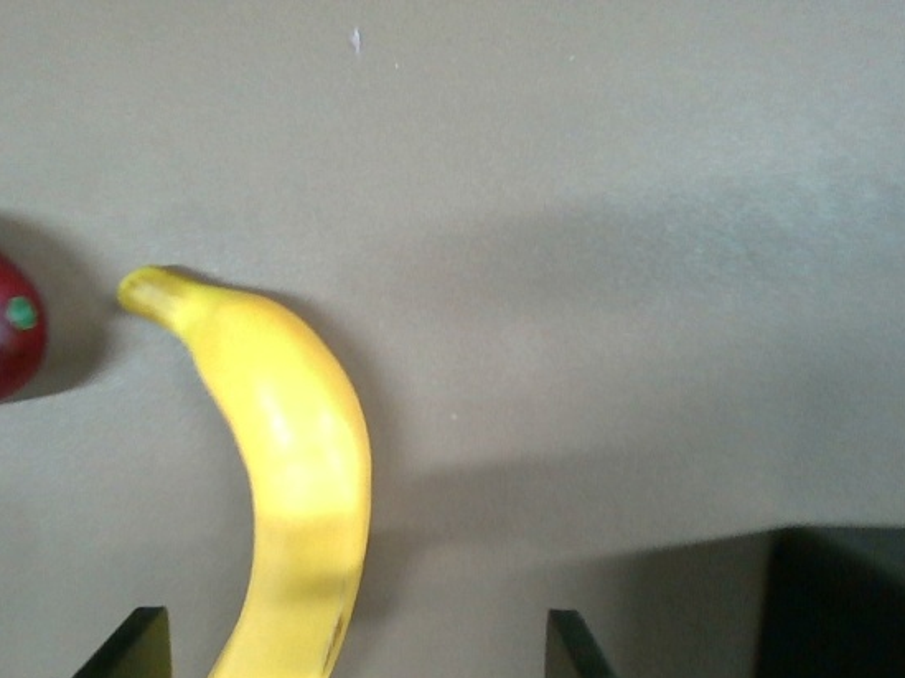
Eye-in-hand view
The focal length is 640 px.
<question>Would pulling the banana to the left bring it closer to the centre of the photo?</question>
<answer>no</answer>
<question>Which image half, right or left, should the arm drop a lid in so it is on the other side from the banana?</question>
<answer>right</answer>
